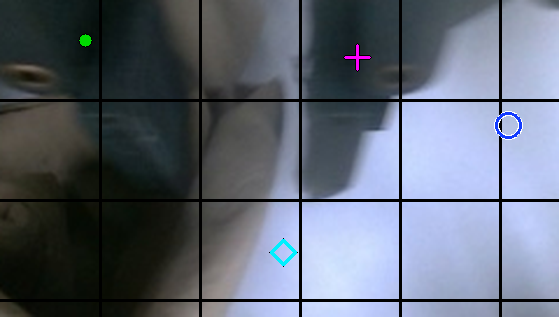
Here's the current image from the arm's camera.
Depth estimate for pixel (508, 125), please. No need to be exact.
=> The depth is 13 centimetres.
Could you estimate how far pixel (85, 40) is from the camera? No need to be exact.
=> 8 centimetres.
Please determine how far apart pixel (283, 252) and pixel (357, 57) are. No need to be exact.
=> Close to 10 centimetres.
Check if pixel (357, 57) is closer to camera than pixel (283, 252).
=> Yes
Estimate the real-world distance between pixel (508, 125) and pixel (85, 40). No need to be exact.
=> Looks like 11 centimetres.
